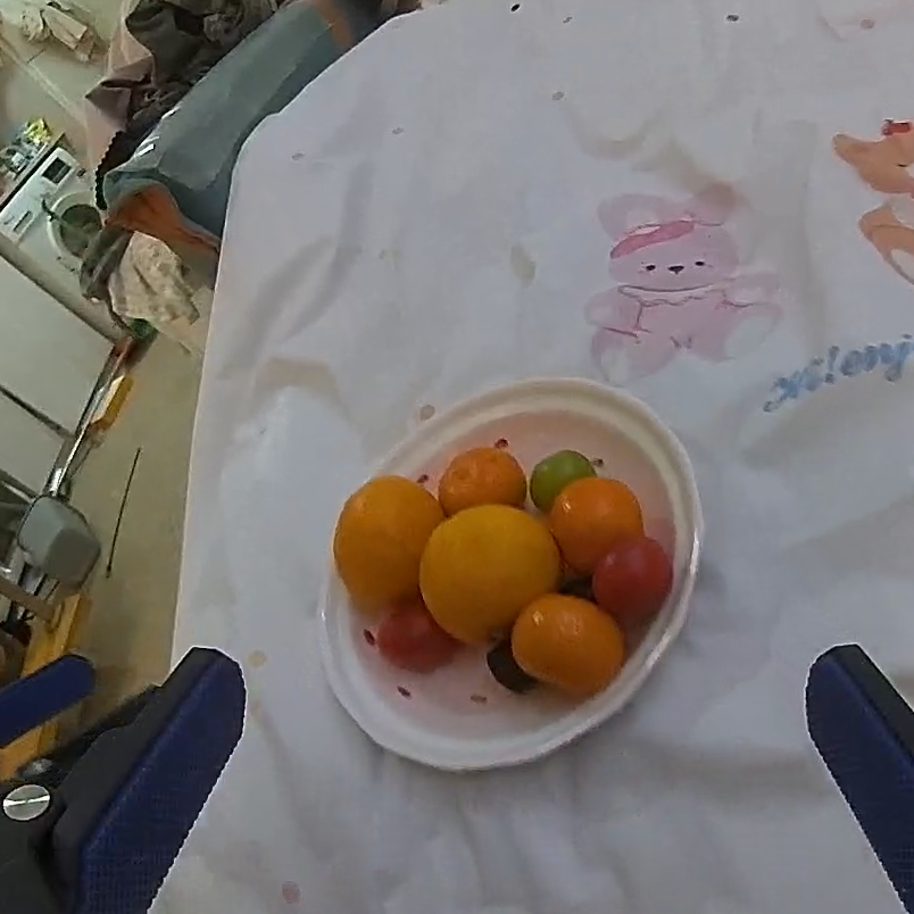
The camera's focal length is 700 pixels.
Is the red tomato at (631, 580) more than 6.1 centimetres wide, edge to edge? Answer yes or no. no
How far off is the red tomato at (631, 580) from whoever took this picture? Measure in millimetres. The red tomato at (631, 580) sits about 267 millimetres away.
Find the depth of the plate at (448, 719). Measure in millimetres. Maybe 298 millimetres.
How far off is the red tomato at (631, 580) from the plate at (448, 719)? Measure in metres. ~0.107 metres
